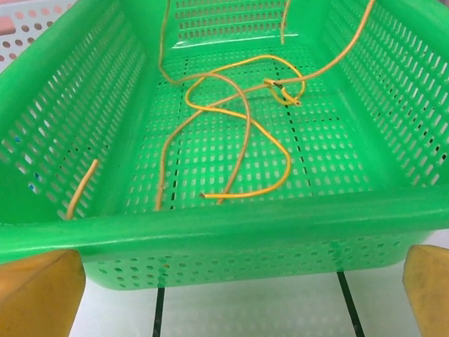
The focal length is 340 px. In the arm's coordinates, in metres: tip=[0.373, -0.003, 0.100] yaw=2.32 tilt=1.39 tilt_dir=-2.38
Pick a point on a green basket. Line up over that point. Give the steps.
Green basket: pixel (404, 118)
Where the gripper would land: below the picture
Offset right in the picture ≈ 0.103 m
Offset up in the picture ≈ 0.128 m
Picture right, in the arm's axes = (cos(yaw), sin(yaw)) = (cos(2.32), sin(2.32)) = (-0.681, 0.732)
Picture up, in the arm's axes = (-sin(yaw), cos(yaw)) = (-0.732, -0.681)
Move = offset right × picture right + offset up × picture up = 0.103 × (-0.681, 0.732) + 0.128 × (-0.732, -0.681) = (-0.164, -0.012) m
Target = tip + move = (0.373, -0.003) + (-0.164, -0.012) = (0.209, -0.015) m
Length of the move = √((-0.164)² + (-0.012)²) = 0.164 m
Lined up already (within 0.02 m)? 0.164 ≥ 0.02, so no
